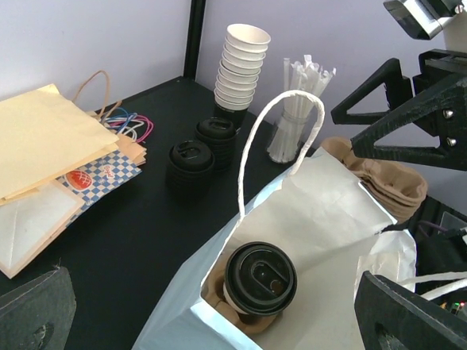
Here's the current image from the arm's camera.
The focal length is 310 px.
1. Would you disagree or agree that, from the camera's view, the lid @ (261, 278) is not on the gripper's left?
agree
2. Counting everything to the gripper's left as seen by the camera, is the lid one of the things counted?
no
